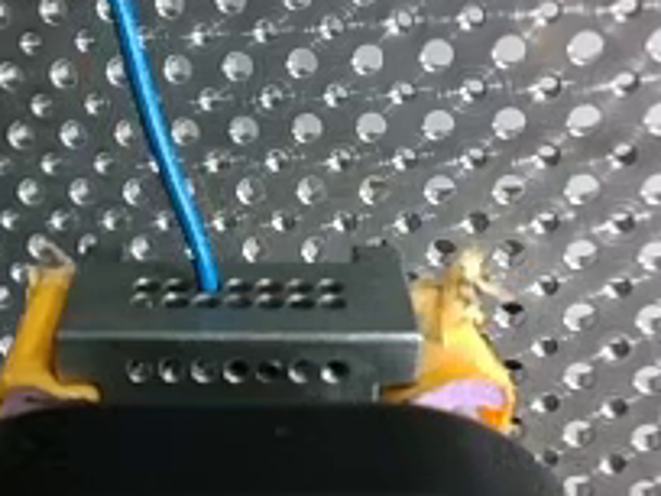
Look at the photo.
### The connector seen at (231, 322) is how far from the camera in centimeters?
11.2 cm

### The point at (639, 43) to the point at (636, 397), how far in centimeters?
10.7 cm

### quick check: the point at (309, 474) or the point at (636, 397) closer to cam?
the point at (309, 474)

